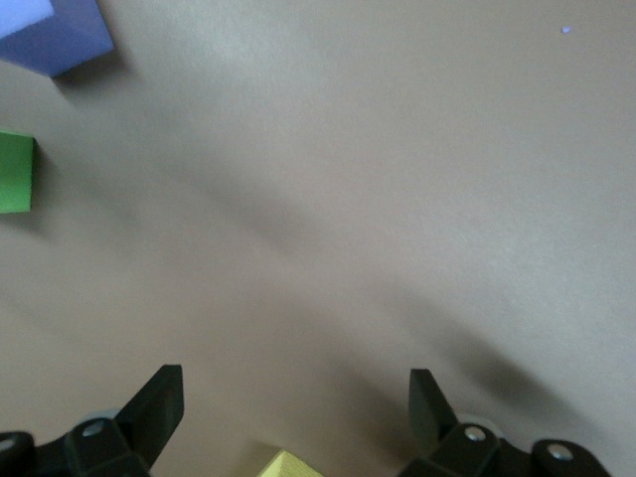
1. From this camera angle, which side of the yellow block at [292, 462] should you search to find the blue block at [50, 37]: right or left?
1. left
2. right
1
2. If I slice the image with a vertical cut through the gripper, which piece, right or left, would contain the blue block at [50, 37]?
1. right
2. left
2
